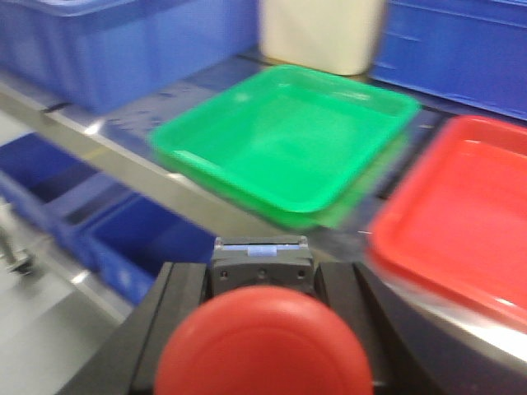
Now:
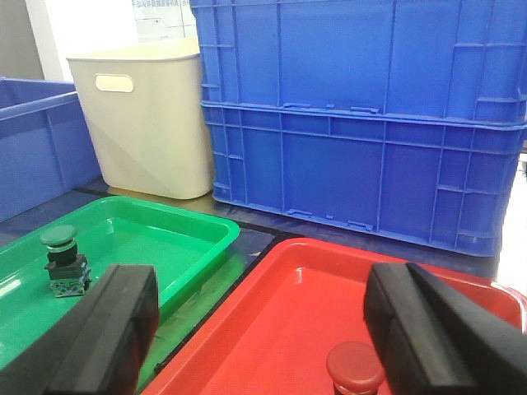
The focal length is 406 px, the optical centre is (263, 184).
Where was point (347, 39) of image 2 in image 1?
out of view
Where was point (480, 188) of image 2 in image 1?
out of view
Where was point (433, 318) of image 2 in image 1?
out of view
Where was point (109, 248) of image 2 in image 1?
[295, 109]
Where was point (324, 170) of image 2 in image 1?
[503, 59]
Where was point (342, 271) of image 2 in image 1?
[516, 148]
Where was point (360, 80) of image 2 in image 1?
out of view
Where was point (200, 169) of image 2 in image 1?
[364, 47]
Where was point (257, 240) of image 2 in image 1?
[424, 117]
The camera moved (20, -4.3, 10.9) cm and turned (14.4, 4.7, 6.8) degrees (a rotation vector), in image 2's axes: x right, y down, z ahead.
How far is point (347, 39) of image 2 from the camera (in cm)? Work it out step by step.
Match in image 1: out of view, so can't triangulate
Depth ≈ 47.0 cm
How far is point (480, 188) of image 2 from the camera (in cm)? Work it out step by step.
Match in image 1: out of view, so can't triangulate
Depth ≈ 45.9 cm
